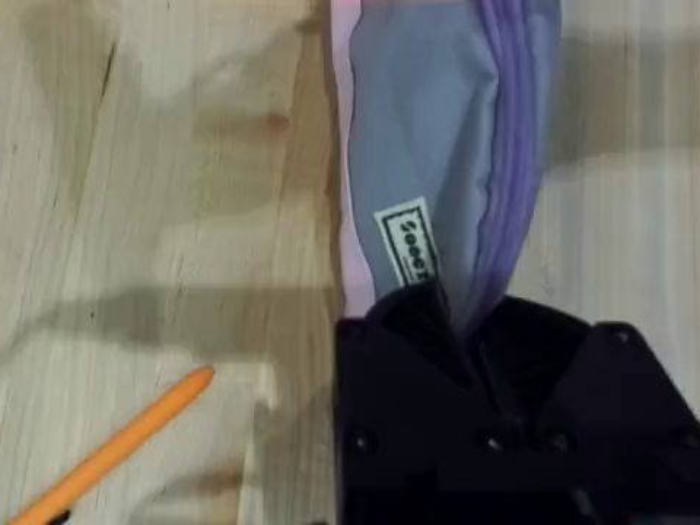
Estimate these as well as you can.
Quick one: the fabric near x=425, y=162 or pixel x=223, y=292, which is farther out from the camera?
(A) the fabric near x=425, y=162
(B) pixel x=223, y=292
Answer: B
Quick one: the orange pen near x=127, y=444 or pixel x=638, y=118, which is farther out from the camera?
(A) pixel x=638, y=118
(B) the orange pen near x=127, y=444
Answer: A
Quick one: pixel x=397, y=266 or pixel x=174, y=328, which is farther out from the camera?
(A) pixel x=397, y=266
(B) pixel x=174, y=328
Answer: B
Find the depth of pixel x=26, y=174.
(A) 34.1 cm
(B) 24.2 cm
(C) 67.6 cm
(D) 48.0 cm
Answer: B
